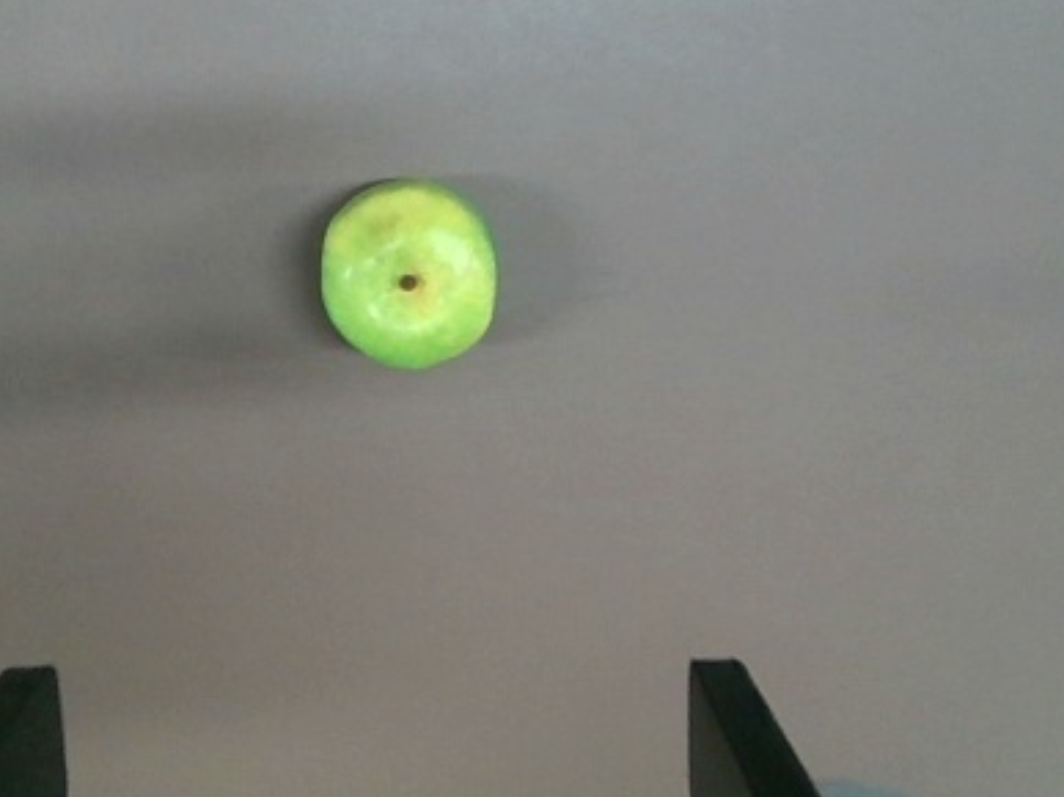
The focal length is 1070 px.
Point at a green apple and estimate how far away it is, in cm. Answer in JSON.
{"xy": [405, 248], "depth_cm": 43.1}
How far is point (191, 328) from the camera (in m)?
0.499
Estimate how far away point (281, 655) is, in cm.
54.6
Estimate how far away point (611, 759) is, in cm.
57.7
